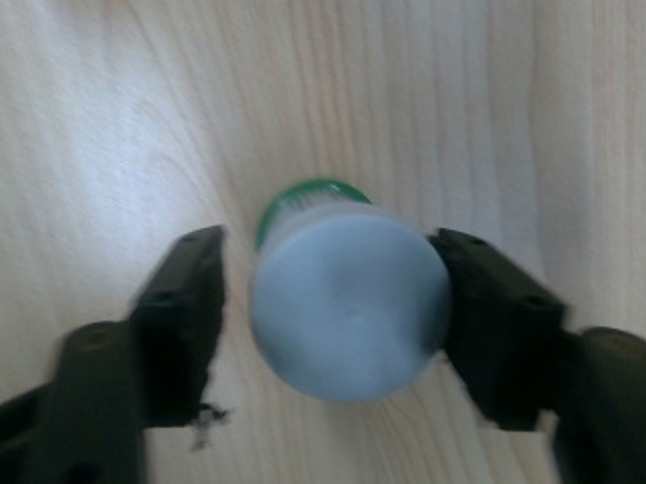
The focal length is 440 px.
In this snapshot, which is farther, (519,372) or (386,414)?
(386,414)

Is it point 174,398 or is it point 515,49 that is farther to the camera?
point 515,49

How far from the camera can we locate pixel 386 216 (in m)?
0.09

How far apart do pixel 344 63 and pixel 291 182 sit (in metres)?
0.04

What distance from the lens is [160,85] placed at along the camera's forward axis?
12.1 centimetres

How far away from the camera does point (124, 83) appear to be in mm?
120

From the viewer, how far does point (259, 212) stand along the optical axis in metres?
0.14

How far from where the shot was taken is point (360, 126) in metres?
0.13

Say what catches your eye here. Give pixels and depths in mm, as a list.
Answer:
- small white bottle (348, 303): 86 mm

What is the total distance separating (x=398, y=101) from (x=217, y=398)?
114 millimetres

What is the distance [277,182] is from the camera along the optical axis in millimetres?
133

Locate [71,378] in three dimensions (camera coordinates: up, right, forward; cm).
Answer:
(-1.9, -3.5, 5.8)

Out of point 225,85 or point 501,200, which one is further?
point 501,200

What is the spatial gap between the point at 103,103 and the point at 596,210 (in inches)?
6.15

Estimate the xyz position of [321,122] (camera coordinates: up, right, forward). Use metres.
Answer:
(0.035, -0.001, 0.130)

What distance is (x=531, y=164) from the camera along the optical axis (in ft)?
0.47

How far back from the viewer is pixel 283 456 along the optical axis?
161 millimetres
